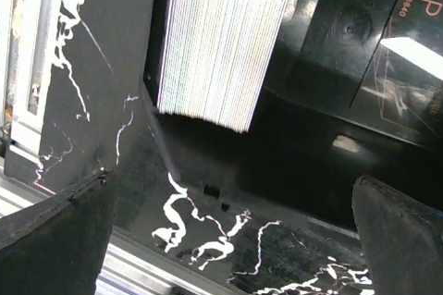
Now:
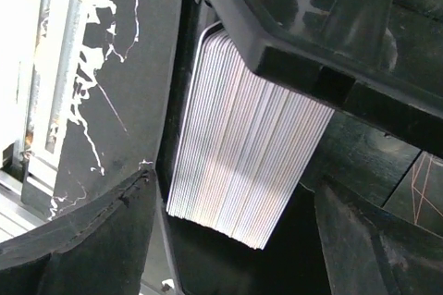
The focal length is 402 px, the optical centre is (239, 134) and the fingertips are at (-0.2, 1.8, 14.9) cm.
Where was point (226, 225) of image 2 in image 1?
[212, 112]
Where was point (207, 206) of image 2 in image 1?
[194, 96]
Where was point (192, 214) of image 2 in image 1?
[181, 107]
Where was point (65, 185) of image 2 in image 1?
[51, 140]
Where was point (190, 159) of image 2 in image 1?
[176, 50]
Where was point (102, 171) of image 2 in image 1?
[87, 117]
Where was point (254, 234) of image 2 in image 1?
[239, 116]
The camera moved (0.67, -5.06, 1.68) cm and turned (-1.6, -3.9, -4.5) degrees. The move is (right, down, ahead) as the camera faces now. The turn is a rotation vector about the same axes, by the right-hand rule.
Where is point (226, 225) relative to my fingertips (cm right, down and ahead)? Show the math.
Match in image 1: (212, 112)
Lens distortion: small
Corrected for the turn = (212, 112) rotated by (1.6, 3.9, 4.5) degrees = (242, 100)
Disparity in y = 100 - 225 = -125 px
Pixels from centre = 100 - 134 = -34 px
Depth = (focal length * move down - pixels from centre * move ahead) / disparity = (402 * (-5.06) - (-34) * 1.68) / (-125) = (-2034.12 - (-57.12)) / (-125) = -1977 / (-125) = 15.8 cm
Right of the camera = (x - centre x) * depth / focal length = (226 - 239) * 15.8 / 402 = -0.5 cm
Down from the camera = (y - centre y) * depth / focal length = (225 - 134) * 15.8 / 402 = 3.6 cm
From the fingertips = (right, down, depth) - fingertips = (-0.5, 3.6, 15.8) - (-0.2, 1.8, 14.9) = (-0.3, 1.8, 0.9) cm
Would the fingertips close on that exact spot? no
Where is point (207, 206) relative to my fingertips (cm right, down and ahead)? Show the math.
Match in image 1: (194, 96)
Lens distortion: small
Corrected for the turn = (194, 96) rotated by (1.6, 3.9, 4.5) degrees = (225, 83)
Disparity in y = 83 - 206 = -123 px
Pixels from centre = 83 - 134 = -51 px
Depth = (focal length * move down - pixels from centre * move ahead) / disparity = (402 * (-5.06) - (-51) * 1.68) / (-123) = (-2034.12 - (-85.68)) / (-123) = -1948.44 / (-123) = 15.8 cm
Right of the camera = (x - centre x) * depth / focal length = (207 - 239) * 15.8 / 402 = -1.3 cm
Down from the camera = (y - centre y) * depth / focal length = (206 - 134) * 15.8 / 402 = 2.8 cm
From the fingertips = (right, down, depth) - fingertips = (-1.3, 2.8, 15.8) - (-0.2, 1.8, 14.9) = (-1.1, 1.0, 0.9) cm
Would the fingertips close on that exact spot? maybe
